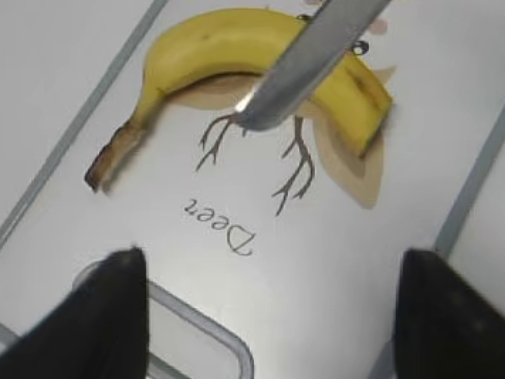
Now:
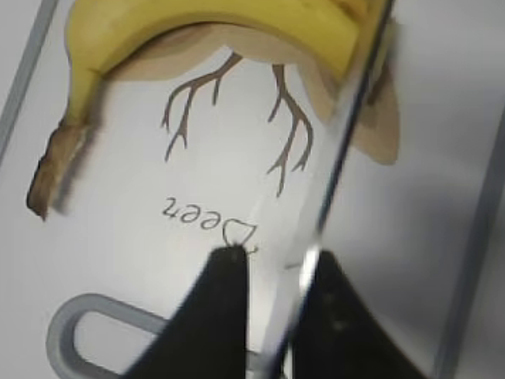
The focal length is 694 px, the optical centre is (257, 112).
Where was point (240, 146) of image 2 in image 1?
[256, 171]
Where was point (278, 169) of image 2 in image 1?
[281, 194]
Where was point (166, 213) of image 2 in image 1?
[187, 210]
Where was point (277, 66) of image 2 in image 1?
[298, 117]
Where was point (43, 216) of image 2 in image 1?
[95, 190]
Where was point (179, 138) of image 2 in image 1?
[210, 155]
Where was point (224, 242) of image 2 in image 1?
[227, 242]
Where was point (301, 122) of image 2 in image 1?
[306, 163]
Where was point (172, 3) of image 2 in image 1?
[231, 52]
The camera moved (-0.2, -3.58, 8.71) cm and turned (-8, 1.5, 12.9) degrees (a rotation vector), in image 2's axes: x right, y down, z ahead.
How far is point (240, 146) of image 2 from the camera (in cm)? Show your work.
In image 1: (256, 171)
Lens distortion: small
With the camera's turn undone = (256, 171) rotated by (8, -1.5, -12.9) degrees = (240, 76)
Parallax in y = 76 − 146 = -70 px
Pixels from centre = 76 − 112 = -36 px
Depth = (focal length × move down − pixels from centre × move ahead) ÷ parallax = (694 × (-3.58) − (-36) × 8.71) ÷ (-70) = (-2484.52 − (-313.56)) ÷ (-70) = -2170.96 ÷ (-70) = 31.0 cm
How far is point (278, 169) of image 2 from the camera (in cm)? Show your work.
In image 1: (281, 194)
Lens distortion: small
With the camera's turn undone = (281, 194) rotated by (8, -1.5, -12.9) degrees = (270, 92)
Parallax in y = 92 − 169 = -77 px
Pixels from centre = 92 − 112 = -20 px
Depth = (focal length × move down − pixels from centre × move ahead) ÷ parallax = (694 × (-3.58) − (-20) × 8.71) ÷ (-77) = (-2484.52 − (-174.2)) ÷ (-77) = -2310.32 ÷ (-77) = 30.0 cm
